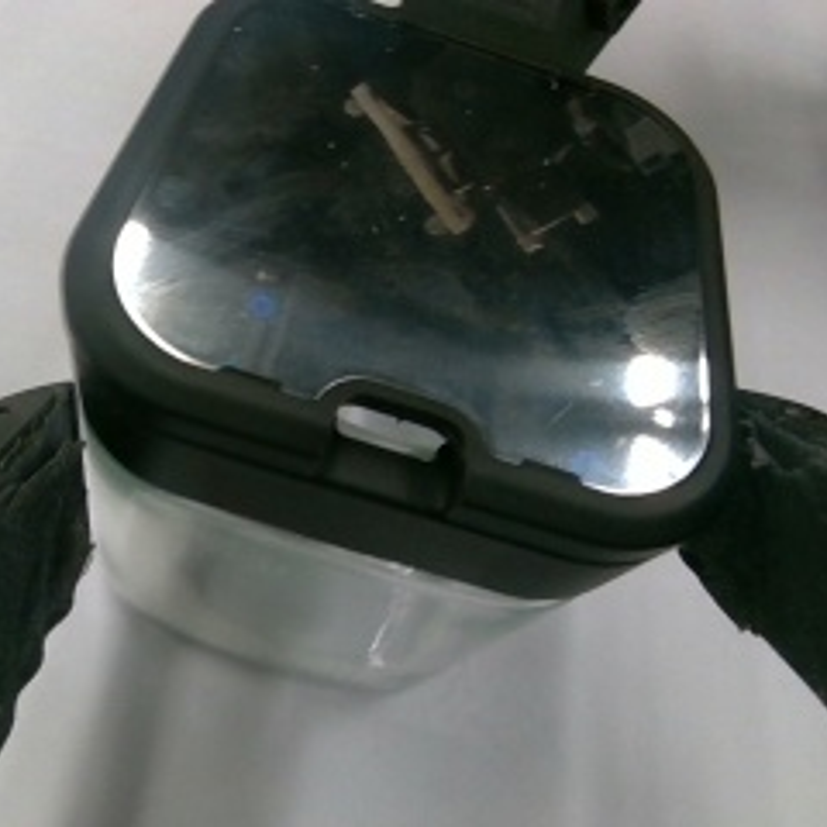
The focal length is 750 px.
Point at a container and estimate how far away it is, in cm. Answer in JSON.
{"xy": [394, 291], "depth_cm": 8.0}
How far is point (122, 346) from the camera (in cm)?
7.2
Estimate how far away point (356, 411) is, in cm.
7.5
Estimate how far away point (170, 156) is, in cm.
7.5
